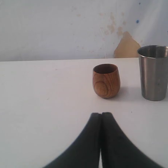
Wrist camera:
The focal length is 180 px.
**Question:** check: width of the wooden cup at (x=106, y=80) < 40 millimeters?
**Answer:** no

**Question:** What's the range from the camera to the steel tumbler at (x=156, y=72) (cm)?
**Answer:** about 40.7 centimeters

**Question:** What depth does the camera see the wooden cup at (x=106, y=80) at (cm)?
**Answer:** about 44.3 centimeters

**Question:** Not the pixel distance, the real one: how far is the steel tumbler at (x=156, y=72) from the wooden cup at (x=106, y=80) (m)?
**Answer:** about 0.119 meters

